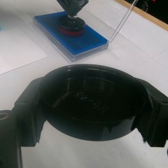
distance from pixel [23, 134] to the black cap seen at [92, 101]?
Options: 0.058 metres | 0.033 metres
0.058 metres
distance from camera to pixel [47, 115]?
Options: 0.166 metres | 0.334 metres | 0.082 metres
0.082 metres
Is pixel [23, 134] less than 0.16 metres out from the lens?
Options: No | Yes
Yes
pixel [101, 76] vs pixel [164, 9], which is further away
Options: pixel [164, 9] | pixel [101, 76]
pixel [164, 9]
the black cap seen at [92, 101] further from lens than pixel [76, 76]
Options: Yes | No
No
